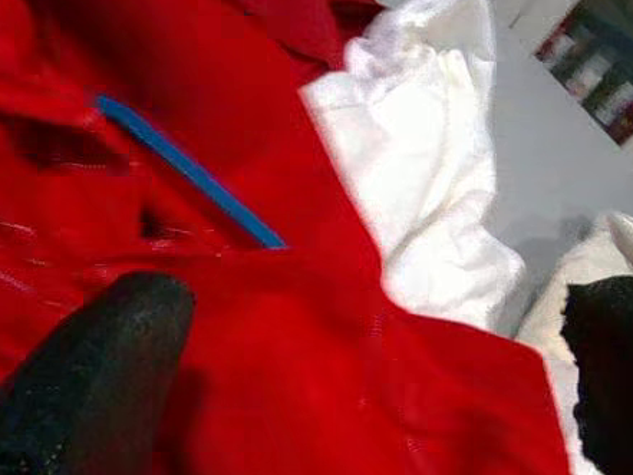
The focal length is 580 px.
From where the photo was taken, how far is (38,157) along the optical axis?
0.577 feet

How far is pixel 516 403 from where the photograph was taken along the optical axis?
18.0cm

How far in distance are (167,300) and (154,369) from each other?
11 mm

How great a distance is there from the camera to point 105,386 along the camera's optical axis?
2.80 inches

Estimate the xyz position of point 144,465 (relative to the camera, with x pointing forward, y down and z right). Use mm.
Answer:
(84, 33, -25)

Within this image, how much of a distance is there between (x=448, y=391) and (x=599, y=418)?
9.3 centimetres

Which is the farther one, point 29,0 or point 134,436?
point 29,0

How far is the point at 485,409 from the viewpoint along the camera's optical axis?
0.176 m

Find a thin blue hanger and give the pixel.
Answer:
(190,174)

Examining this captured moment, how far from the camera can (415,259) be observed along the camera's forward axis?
0.319 meters

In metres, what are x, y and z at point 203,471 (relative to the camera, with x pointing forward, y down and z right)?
(0.124, 0.049, -0.024)

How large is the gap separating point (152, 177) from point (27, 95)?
0.133 feet

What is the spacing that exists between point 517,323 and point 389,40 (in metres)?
0.224

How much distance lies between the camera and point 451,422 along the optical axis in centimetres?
17.1

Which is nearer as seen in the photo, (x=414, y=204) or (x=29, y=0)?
(x=29, y=0)

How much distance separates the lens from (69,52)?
0.649 ft

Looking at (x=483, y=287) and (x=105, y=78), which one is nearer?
(x=105, y=78)

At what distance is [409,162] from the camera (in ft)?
1.178
